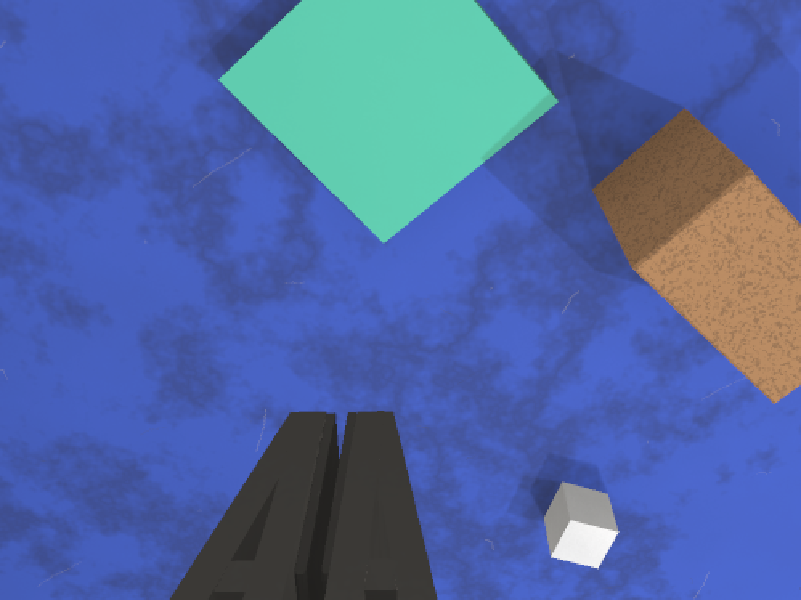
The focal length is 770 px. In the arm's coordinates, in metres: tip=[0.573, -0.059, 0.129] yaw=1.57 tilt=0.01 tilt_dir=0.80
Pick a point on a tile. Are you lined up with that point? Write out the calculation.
Tile: at (389, 81)
Going straight down, the gripper lands at: (402, 73)
Gap right in the picture ≈ -0.004 m
Gap up in the picture ≈ -0.003 m
Picture right, in the arm's axes = (cos(yaw), sin(yaw)) = (cos(1.57), sin(1.57)) = (0.001, 1.000)
Picture up, in the arm's axes = (-sin(yaw), cos(yaw)) = (-1.000, 0.001)
Move = gap right × picture right + gap up × picture up = -0.004 × (0.001, 1.000) + (-0.003) × (-1.000, 0.001) = (0.003, -0.004) m
New position = tip + move = (0.573, -0.059) + (0.003, -0.004) = (0.576, -0.063) m
Distance to move = √(0.003² + (-0.004)²) = 0.005 m
Lined up (within 0.02 m)? 0.005 < 0.02, so yes
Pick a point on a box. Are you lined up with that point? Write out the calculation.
Box: at (732, 259)
Going straight down, the gripper lands at: (402, 73)
Gap right in the picture ≈ 0.093 m
Gap up in the picture ≈ -0.042 m
Picture right, in the arm's axes = (cos(yaw), sin(yaw)) = (cos(1.57), sin(1.57)) = (0.001, 1.000)
Picture up, in the arm's axes = (-sin(yaw), cos(yaw)) = (-1.000, 0.001)
Move = gap right × picture right + gap up × picture up = 0.093 × (0.001, 1.000) + (-0.042) × (-1.000, 0.001) = (0.042, 0.093) m
New position = tip + move = (0.573, -0.059) + (0.042, 0.093) = (0.615, 0.034) m
Distance to move = √(0.042² + 0.093²) = 0.102 m
Lined up (within 0.02 m)? 0.102 ≥ 0.02, so no
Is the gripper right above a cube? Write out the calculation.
Cube: at (580, 525)
Going straight down, the gripper lands at: (402, 73)
Gap right in the picture ≈ 0.066 m
Gap up in the picture ≈ -0.181 m
Picture right, in the arm's axes = (cos(yaw), sin(yaw)) = (cos(1.57), sin(1.57)) = (0.001, 1.000)
Picture up, in the arm's axes = (-sin(yaw), cos(yaw)) = (-1.000, 0.001)
Move = gap right × picture right + gap up × picture up = 0.066 × (0.001, 1.000) + (-0.181) × (-1.000, 0.001) = (0.181, 0.066) m
New position = tip + move = (0.573, -0.059) + (0.181, 0.066) = (0.754, 0.007) m
Distance to move = √(0.181² + 0.066²) = 0.193 m
Lined up (within 0.02 m)? 0.193 ≥ 0.02, so no
